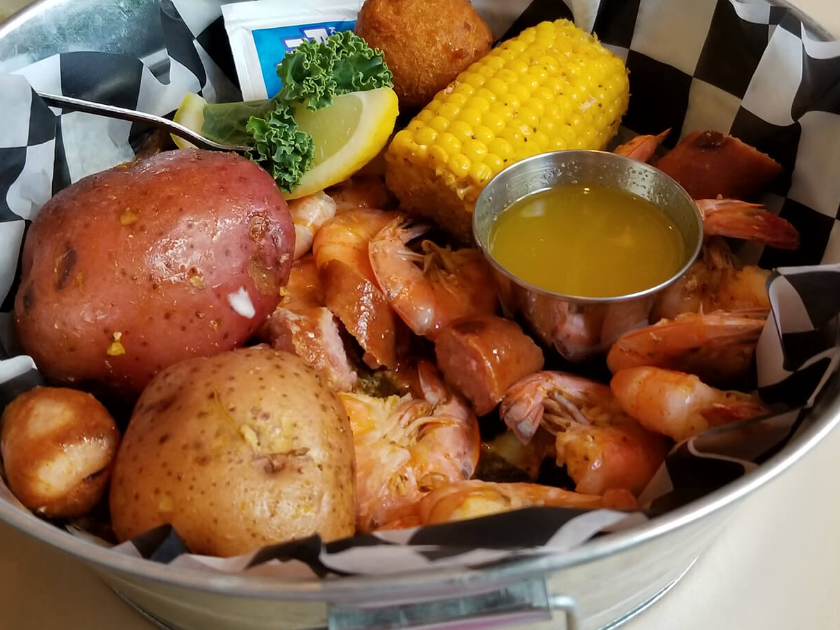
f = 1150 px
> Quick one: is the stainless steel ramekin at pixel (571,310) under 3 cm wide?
no
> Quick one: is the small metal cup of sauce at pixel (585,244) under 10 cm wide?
yes
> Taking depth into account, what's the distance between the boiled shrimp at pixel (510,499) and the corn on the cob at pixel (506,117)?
approximately 12.3 cm
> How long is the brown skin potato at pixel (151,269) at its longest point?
approximately 7.6 cm
